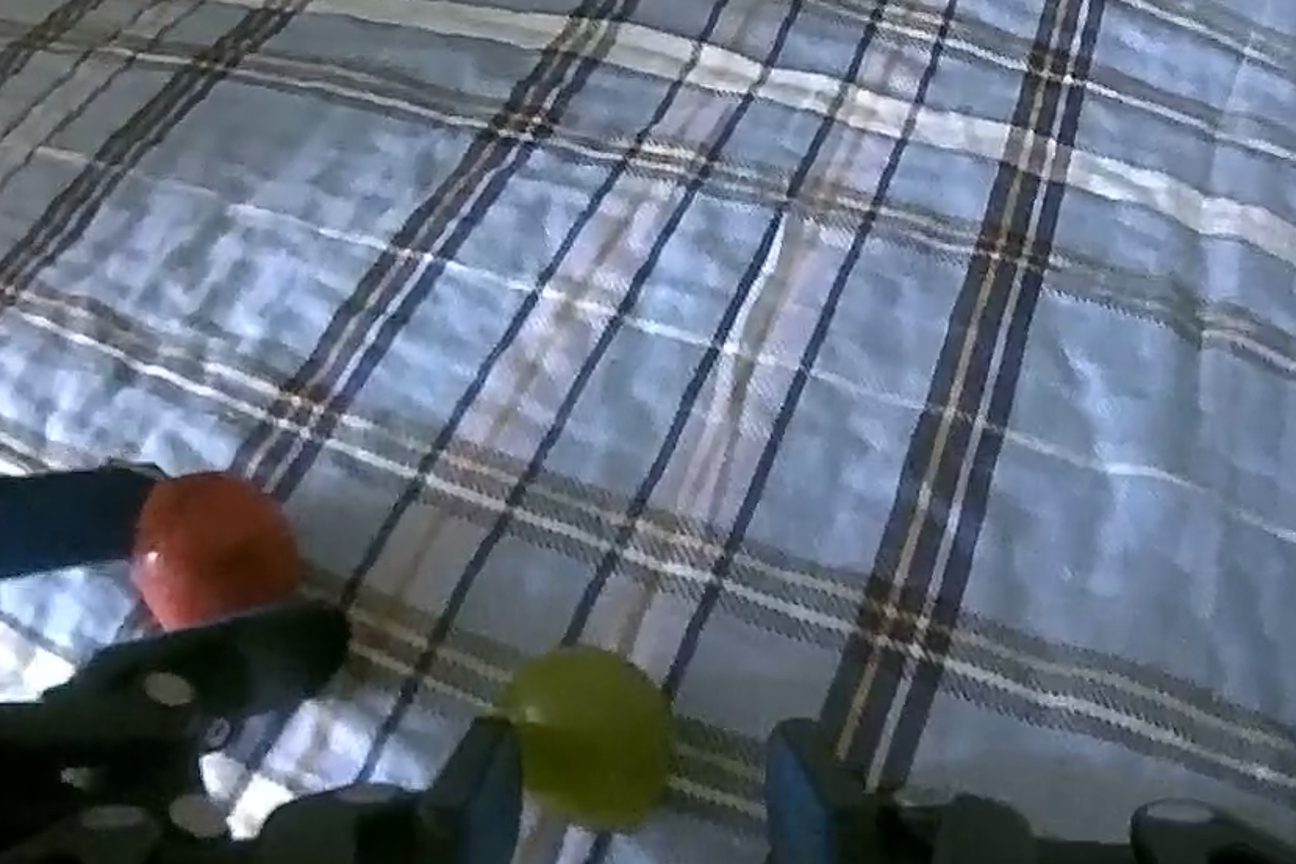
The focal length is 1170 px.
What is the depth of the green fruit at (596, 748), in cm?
17.9
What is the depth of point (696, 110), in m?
0.285
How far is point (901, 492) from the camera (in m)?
0.212
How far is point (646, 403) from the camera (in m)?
0.229
